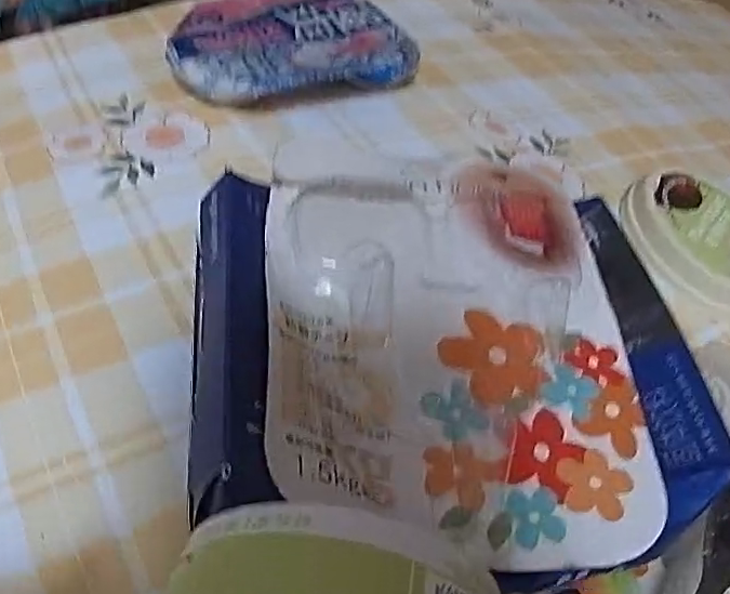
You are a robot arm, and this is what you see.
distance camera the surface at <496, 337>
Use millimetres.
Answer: about 187 millimetres
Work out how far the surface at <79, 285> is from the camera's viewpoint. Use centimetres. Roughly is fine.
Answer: about 22 centimetres
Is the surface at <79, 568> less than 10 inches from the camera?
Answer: yes
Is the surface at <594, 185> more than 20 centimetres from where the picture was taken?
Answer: yes
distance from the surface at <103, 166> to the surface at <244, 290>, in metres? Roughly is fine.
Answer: about 0.13 metres
